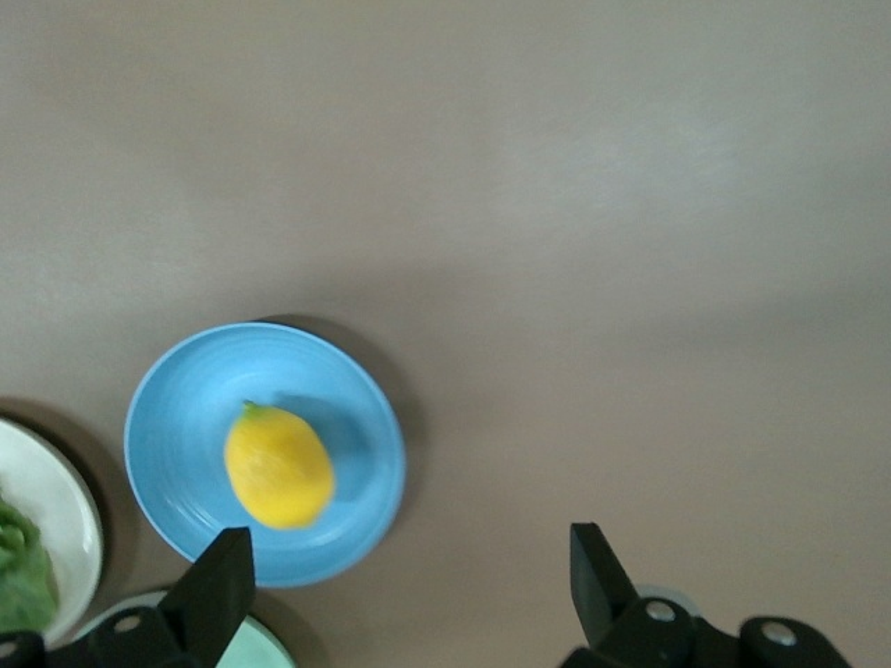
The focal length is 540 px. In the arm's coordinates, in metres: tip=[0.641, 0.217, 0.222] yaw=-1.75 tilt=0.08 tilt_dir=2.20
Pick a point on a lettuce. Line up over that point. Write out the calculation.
Lettuce: at (29, 604)
Where the gripper would land: (447, 366)
Error right in the image ≈ -0.316 m
Error up in the image ≈ -0.176 m
Image right, in the arm's axes = (cos(yaw), sin(yaw)) = (cos(-1.75), sin(-1.75)) = (-0.178, -0.984)
Image up, in the arm's axes = (-sin(yaw), cos(yaw)) = (0.984, -0.178)
Move = error right · image right + error up · image up = -0.316 · (-0.178, -0.984) + (-0.176) · (0.984, -0.178) = (-0.117, 0.342) m
Goal = tip + move = (0.641, 0.217) + (-0.117, 0.342) = (0.524, 0.559) m
Length of the move = √((-0.117)² + 0.342²) = 0.361 m
Lined up to begin with (within 0.02 m)? 0.361 ≥ 0.02, so no
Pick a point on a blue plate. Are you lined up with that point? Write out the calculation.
Blue plate: at (190, 397)
Where the gripper would land: (447, 366)
Error right in the image ≈ -0.183 m
Error up in the image ≈ -0.019 m
Image right, in the arm's axes = (cos(yaw), sin(yaw)) = (cos(-1.75), sin(-1.75)) = (-0.178, -0.984)
Image up, in the arm's axes = (-sin(yaw), cos(yaw)) = (0.984, -0.178)
Move = error right · image right + error up · image up = -0.183 · (-0.178, -0.984) + (-0.019) · (0.984, -0.178) = (0.014, 0.183) m
Goal = tip + move = (0.641, 0.217) + (0.014, 0.183) = (0.655, 0.400) m
Length of the move = √(0.014² + 0.183²) = 0.184 m
Lined up (within 0.02 m)? 0.184 ≥ 0.02, so no
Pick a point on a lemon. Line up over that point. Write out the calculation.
Lemon: at (280, 469)
Where the gripper would land: (447, 366)
Error right in the image ≈ -0.102 m
Error up in the image ≈ -0.051 m
Image right, in the arm's axes = (cos(yaw), sin(yaw)) = (cos(-1.75), sin(-1.75)) = (-0.178, -0.984)
Image up, in the arm's axes = (-sin(yaw), cos(yaw)) = (0.984, -0.178)
Move = error right · image right + error up · image up = -0.102 · (-0.178, -0.984) + (-0.051) · (0.984, -0.178) = (-0.032, 0.109) m
Goal = tip + move = (0.641, 0.217) + (-0.032, 0.109) = (0.609, 0.326) m
Length of the move = √((-0.032)² + 0.109²) = 0.114 m
Lined up to begin with (within 0.02 m)? 0.114 ≥ 0.02, so no
